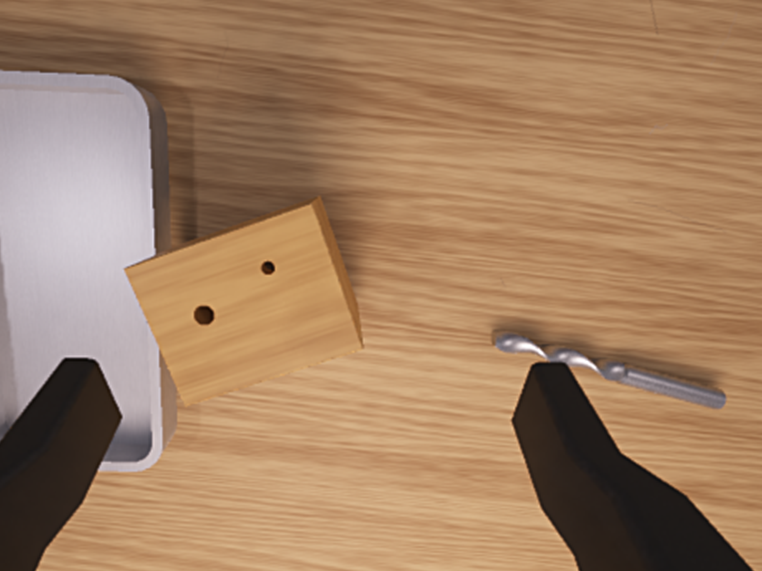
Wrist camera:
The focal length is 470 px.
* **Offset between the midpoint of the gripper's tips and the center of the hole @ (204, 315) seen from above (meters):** 0.046
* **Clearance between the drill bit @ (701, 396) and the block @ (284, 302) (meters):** 0.072
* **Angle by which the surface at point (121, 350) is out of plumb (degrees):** 90
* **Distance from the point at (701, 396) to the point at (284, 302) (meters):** 0.225
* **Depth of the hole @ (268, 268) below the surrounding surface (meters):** 0.010
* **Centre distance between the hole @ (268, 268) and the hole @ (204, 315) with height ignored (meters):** 0.031
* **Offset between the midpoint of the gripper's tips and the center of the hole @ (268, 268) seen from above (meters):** 0.028
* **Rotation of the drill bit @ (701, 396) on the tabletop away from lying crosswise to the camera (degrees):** 17
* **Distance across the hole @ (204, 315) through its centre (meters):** 0.008
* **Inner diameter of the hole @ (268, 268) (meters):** 0.005
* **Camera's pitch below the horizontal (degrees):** 76
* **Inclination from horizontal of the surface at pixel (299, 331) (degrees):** 0
